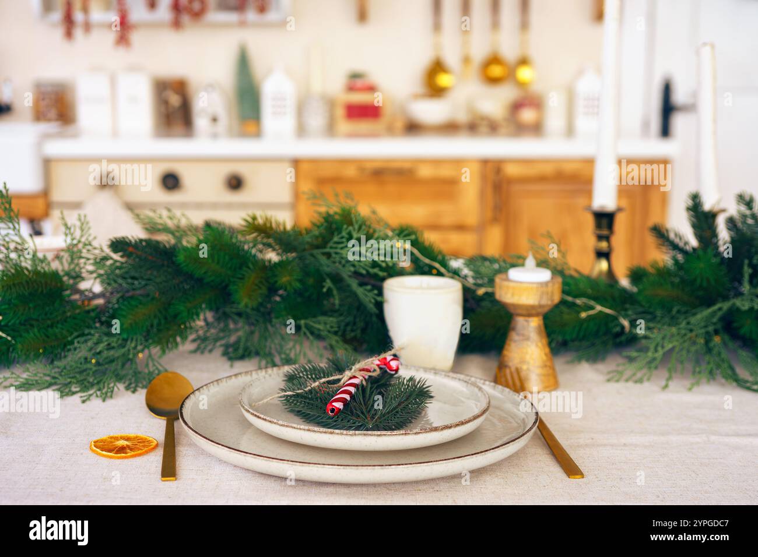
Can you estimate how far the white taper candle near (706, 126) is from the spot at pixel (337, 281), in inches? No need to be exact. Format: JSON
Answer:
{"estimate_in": 19}
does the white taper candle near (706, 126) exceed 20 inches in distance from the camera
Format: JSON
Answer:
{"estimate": true}
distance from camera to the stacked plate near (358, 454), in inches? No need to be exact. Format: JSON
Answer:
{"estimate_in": 34}
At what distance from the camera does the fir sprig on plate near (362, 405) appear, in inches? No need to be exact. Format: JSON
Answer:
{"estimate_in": 35}
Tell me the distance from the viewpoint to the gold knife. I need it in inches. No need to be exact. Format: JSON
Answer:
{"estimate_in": 36}
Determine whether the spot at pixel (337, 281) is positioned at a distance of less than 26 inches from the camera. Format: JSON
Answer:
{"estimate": false}
